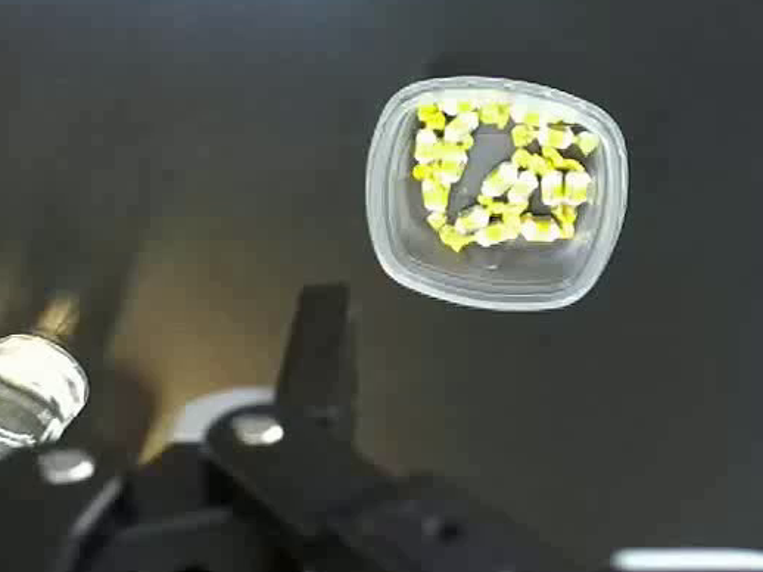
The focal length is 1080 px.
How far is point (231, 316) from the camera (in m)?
0.872
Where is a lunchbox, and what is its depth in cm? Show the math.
Location: (494, 269)
Endpoints: (365, 182), (626, 206)
Apparent size = √((626 − 365)² + (206 − 182)²) = 262 px
True size ≈ 17.8 cm
Distance from the camera = focal length × true size / apparent size = 1080 × 17.8 / 262 = 73.4 cm
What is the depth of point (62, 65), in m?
0.770
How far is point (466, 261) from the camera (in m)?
0.804
